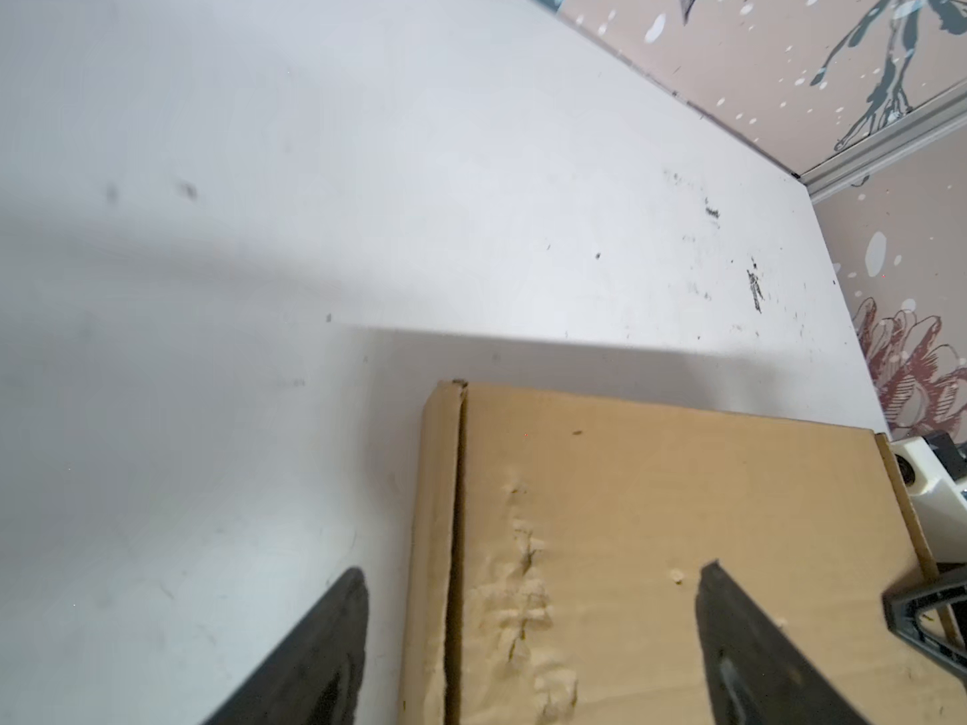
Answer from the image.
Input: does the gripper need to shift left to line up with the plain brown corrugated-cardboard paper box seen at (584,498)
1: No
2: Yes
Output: 1: No
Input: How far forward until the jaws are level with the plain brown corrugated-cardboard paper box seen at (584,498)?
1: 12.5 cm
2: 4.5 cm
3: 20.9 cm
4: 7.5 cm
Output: 4: 7.5 cm
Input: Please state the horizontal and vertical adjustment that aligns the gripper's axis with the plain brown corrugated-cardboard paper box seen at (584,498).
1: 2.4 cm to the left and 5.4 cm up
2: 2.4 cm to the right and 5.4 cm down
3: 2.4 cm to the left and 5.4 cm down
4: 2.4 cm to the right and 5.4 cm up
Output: 2: 2.4 cm to the right and 5.4 cm down
